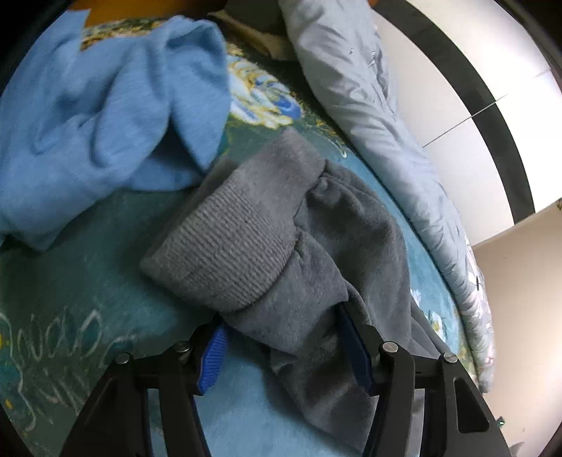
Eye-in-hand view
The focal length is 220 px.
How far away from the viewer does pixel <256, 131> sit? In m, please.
approximately 0.21 m
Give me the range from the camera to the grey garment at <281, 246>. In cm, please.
approximately 10 cm
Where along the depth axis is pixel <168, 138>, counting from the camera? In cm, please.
approximately 12 cm
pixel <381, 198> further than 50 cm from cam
no
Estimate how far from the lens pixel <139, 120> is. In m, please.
approximately 0.07 m
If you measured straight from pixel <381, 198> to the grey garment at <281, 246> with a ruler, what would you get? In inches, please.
approximately 12 in
